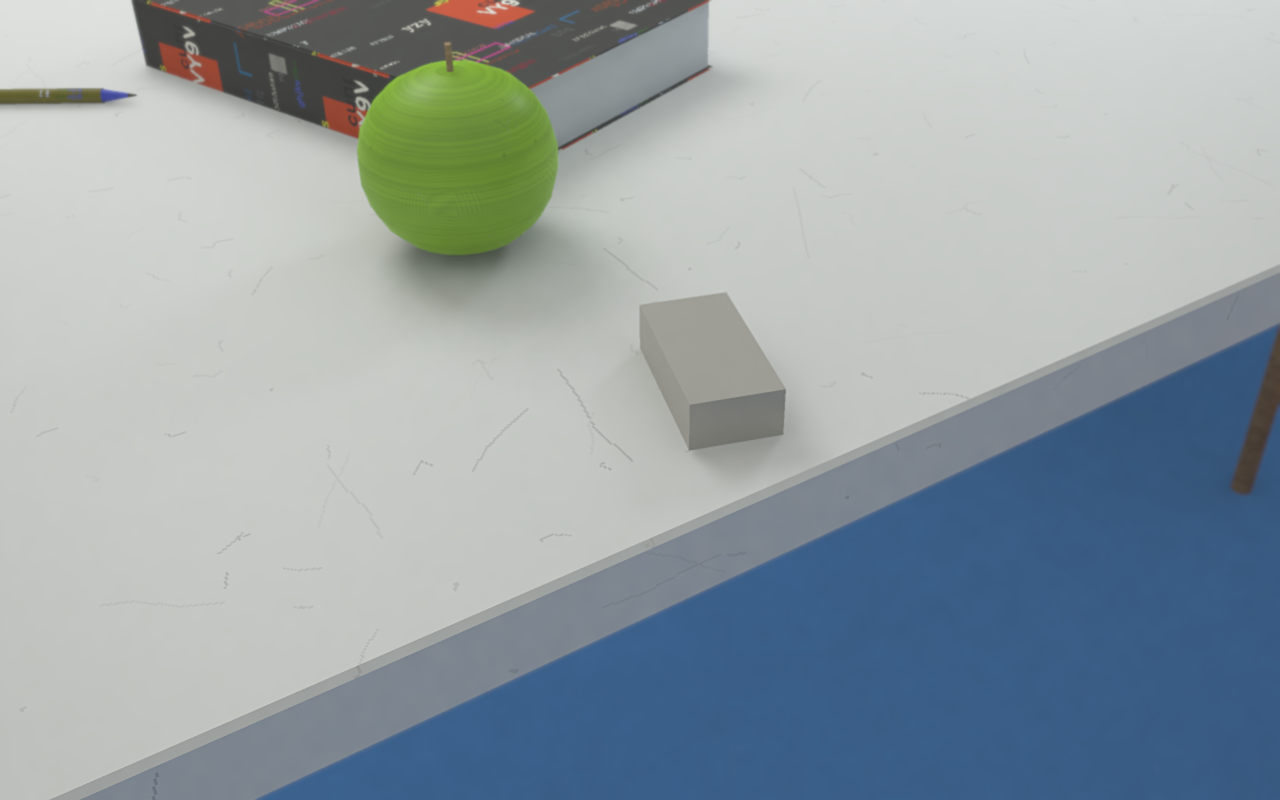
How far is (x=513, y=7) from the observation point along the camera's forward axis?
0.65 meters

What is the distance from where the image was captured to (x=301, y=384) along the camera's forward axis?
45.4cm

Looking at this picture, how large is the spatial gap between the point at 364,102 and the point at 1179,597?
1418 millimetres

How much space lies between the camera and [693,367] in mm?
428

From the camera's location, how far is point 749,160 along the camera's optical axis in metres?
0.59

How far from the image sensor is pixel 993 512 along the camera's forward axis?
1.85 meters

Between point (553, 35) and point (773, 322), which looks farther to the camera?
point (553, 35)

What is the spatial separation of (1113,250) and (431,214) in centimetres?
25.8

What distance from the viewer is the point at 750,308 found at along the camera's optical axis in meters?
0.49

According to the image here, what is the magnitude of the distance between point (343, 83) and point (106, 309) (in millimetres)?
163

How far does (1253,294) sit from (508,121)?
0.28m

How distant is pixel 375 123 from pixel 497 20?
0.547 feet

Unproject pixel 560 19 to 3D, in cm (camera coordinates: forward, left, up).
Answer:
(63.5, 3.7, 17.7)

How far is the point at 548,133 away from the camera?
0.50 meters

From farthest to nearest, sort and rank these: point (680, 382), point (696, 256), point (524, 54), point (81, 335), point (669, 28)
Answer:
point (669, 28)
point (524, 54)
point (696, 256)
point (81, 335)
point (680, 382)

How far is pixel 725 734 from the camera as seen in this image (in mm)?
1537

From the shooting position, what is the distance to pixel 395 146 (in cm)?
48.3

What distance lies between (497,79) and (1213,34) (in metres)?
0.41

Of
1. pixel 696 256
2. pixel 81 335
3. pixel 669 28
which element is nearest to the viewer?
pixel 81 335

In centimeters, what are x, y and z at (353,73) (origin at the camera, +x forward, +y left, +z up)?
(59.5, 12.5, 14.2)

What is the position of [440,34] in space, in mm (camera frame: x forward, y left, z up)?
(621, 91, 166)

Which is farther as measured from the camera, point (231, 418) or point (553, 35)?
point (553, 35)
